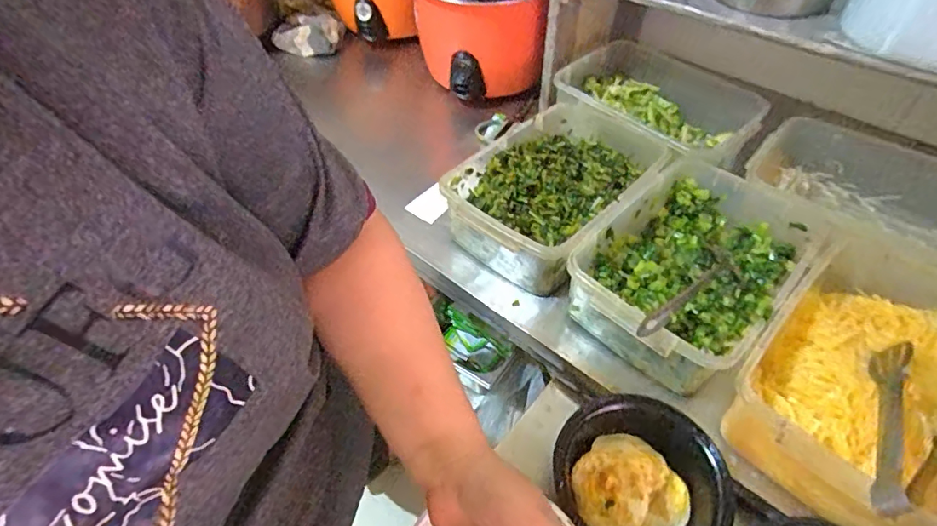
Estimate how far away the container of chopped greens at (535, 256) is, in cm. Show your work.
Edge pixels: (606, 115), (480, 263)
Actual size ≈ 28.8 cm
Apparent size = sqrt((606 - 480)^2 + (263 - 115)^2) = 194 px
Focal length ≈ 510 px
Distance = focal length * actual size / apparent size = 510 * 28.8 / 194 = 75.7 cm
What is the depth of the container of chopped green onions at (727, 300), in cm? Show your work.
Edge pixels: (752, 183), (624, 360)
Actual size ≈ 27.8 cm
Apparent size = sqrt((752 - 624)^2 + (360 - 183)^2) = 218 px
Distance = focal length * actual size / apparent size = 510 * 27.8 / 218 = 65.0 cm
